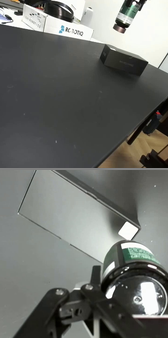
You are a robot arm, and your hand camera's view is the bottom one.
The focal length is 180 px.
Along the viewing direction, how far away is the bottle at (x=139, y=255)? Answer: 16.6 centimeters.
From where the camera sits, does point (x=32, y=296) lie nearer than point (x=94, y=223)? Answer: Nope.
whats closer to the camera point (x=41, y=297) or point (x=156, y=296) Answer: Point (x=156, y=296).
